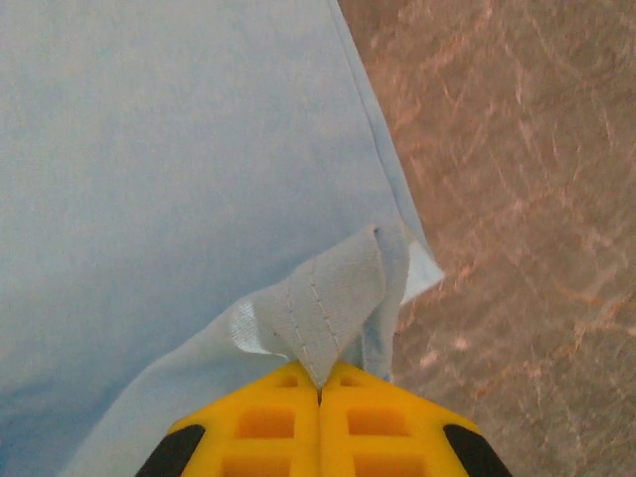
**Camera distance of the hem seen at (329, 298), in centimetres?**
About 10 cm.

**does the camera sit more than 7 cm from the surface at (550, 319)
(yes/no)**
yes

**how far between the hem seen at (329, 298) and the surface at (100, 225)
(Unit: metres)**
About 0.11 m apart.

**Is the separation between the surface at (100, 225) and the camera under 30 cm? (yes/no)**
yes

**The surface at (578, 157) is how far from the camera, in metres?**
0.16 m.

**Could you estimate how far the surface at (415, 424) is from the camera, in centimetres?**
It's about 6 cm away.

